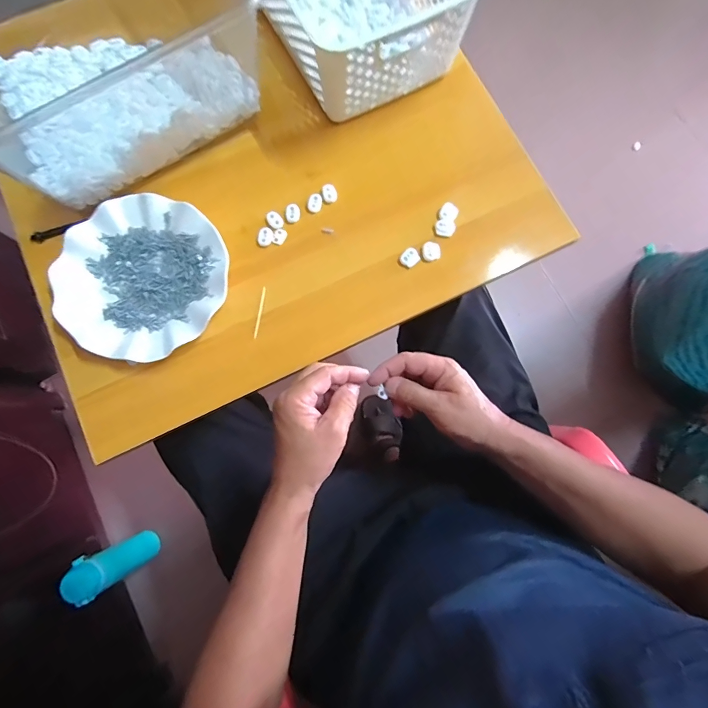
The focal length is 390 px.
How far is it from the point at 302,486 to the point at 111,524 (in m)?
0.740

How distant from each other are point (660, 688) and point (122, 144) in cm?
60.6

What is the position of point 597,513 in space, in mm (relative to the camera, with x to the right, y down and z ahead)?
(222, 146, 354)

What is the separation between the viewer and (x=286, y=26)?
1.489 ft

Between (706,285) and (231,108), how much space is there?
0.846 m

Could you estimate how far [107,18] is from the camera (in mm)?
505

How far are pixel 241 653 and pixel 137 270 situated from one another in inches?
15.13

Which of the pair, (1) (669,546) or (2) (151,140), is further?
(2) (151,140)

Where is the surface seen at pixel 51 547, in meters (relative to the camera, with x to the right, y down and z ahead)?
(-0.550, 0.351, 0.704)

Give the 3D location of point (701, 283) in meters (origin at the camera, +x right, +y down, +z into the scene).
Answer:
(0.645, -0.131, 0.719)

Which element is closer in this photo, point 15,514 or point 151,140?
point 151,140

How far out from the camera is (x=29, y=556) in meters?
0.662

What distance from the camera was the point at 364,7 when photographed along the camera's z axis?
1.576ft

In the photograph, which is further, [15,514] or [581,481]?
[15,514]

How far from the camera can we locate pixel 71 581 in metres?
0.627

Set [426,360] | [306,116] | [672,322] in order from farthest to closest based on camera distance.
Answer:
[672,322] > [306,116] > [426,360]

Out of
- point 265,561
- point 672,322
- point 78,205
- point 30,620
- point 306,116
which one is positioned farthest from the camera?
point 672,322

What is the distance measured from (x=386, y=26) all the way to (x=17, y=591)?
0.990 meters

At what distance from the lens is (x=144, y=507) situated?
86.7 centimetres

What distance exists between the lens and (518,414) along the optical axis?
47.4 centimetres

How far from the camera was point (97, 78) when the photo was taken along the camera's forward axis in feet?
1.531

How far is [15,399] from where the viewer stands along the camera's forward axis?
27.87 inches

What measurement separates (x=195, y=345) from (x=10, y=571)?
559 mm
